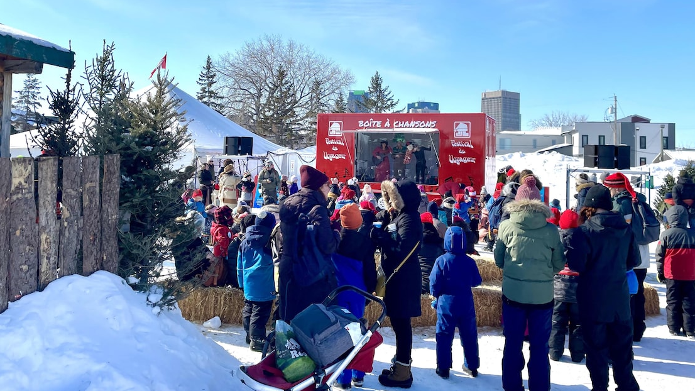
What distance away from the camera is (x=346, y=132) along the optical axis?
1476 centimetres

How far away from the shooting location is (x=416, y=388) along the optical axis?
15.0 feet

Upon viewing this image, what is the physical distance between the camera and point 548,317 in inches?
166

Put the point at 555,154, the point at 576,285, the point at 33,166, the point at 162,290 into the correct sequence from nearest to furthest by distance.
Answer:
1. the point at 33,166
2. the point at 162,290
3. the point at 576,285
4. the point at 555,154

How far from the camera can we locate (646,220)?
571cm

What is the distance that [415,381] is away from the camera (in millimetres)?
4715

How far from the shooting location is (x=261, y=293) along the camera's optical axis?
211 inches

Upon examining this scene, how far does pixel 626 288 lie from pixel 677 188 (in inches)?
112

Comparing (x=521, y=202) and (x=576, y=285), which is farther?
(x=576, y=285)

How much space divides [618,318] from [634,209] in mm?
1961

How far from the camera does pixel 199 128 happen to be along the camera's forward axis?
2186 cm

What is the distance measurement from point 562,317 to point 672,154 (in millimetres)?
54992

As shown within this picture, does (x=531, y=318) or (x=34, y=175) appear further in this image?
(x=531, y=318)

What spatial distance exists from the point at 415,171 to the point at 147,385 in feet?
39.9

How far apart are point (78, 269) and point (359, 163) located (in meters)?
11.5

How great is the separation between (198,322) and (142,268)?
254cm

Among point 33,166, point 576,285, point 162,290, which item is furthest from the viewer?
point 576,285

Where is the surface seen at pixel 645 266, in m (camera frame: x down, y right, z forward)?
(0.79, 3.29, 5.62)

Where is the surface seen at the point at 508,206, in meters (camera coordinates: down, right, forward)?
(0.09, 1.37, 4.35)

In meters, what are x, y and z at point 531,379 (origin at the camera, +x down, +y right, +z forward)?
(1.55, 1.55, 4.28)

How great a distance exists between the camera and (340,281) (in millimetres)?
4582

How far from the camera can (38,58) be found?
4.08m

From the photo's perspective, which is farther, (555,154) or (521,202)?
(555,154)
